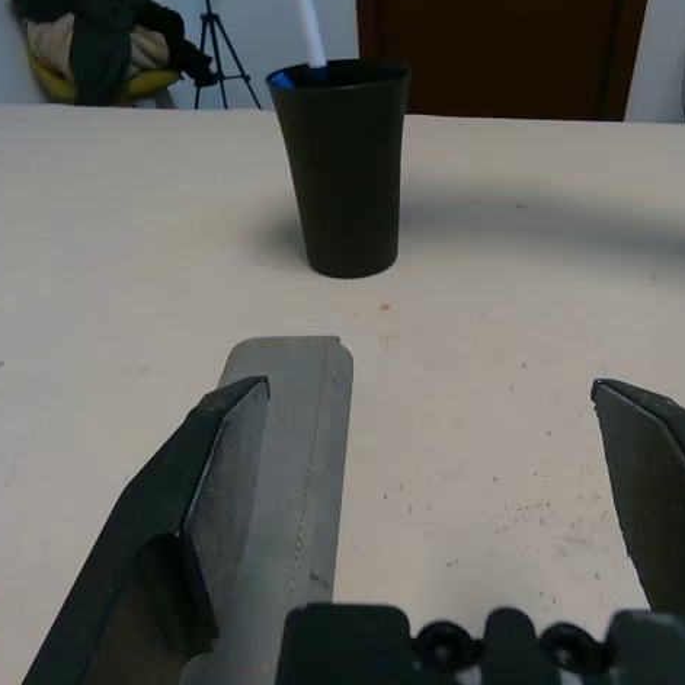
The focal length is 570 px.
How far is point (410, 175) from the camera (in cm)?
50.1
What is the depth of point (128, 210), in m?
0.47
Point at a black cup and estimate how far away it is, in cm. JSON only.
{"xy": [339, 117], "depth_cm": 29.1}
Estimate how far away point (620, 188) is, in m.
0.45
